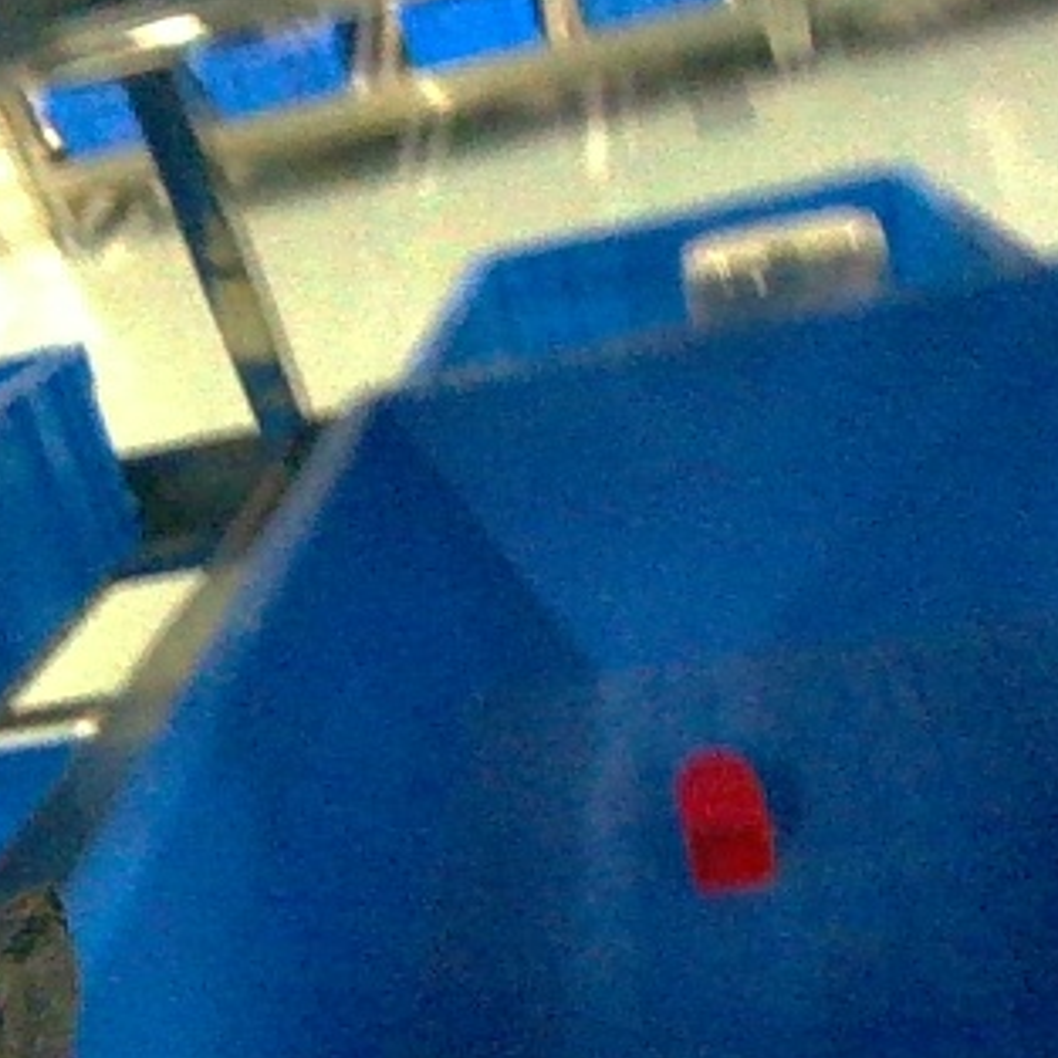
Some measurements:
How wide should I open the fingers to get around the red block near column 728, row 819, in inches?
1.3 in
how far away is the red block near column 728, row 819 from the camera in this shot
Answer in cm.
52.2 cm
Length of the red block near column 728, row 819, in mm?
58 mm
